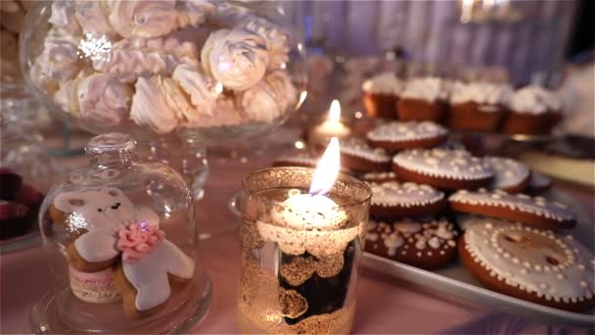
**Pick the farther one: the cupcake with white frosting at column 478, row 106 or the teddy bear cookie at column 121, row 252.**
The cupcake with white frosting is deeper.

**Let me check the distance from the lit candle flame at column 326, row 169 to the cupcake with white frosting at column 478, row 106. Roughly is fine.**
Straight line: 36 centimeters.

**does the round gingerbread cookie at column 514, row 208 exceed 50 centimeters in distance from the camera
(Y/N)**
N

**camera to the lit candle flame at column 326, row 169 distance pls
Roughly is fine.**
The depth is 31 centimeters.

